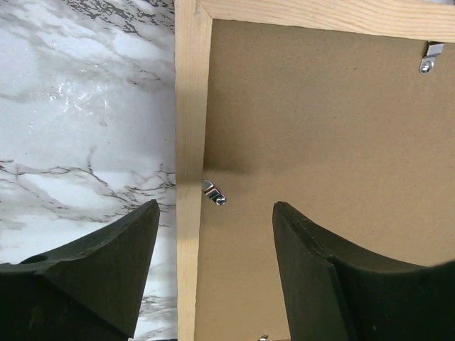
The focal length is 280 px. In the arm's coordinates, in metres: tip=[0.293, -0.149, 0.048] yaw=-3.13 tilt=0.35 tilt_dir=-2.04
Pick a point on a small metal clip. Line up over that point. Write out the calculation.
Small metal clip: pixel (435, 47)
Going straight down, the gripper lands at: (210, 176)
Offset right in the image: about 0.124 m
Offset up in the image: about 0.073 m
Image right, in the arm's axes = (cos(yaw), sin(yaw)) = (cos(-3.13), sin(-3.13)) = (-1.000, -0.012)
Image up, in the arm's axes = (-sin(yaw), cos(yaw)) = (0.012, -1.000)
Move = offset right * image right + offset up * image up = 0.124 * (-1.000, -0.012) + 0.073 * (0.012, -1.000) = (-0.123, -0.074) m
New position = tip + move = (0.293, -0.149) + (-0.123, -0.074) = (0.170, -0.223) m
Distance to move = sqrt((-0.123)^2 + (-0.074)^2) = 0.144 m
Lined up before moving (within 0.02 m)? 0.144 >= 0.02, so no
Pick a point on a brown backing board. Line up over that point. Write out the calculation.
Brown backing board: pixel (328, 123)
Going straight down, the gripper lands at: (210, 176)
Offset right in the image: about 0.072 m
Offset up in the image: about 0.030 m
Image right, in the arm's axes = (cos(yaw), sin(yaw)) = (cos(-3.13), sin(-3.13)) = (-1.000, -0.012)
Image up, in the arm's axes = (-sin(yaw), cos(yaw)) = (0.012, -1.000)
Move = offset right * image right + offset up * image up = 0.072 * (-1.000, -0.012) + 0.030 * (0.012, -1.000) = (-0.072, -0.031) m
New position = tip + move = (0.293, -0.149) + (-0.072, -0.031) = (0.221, -0.180) m
Distance to move = sqrt((-0.072)^2 + (-0.031)^2) = 0.078 m
Lined up before moving (within 0.02 m)? 0.078 >= 0.02, so no
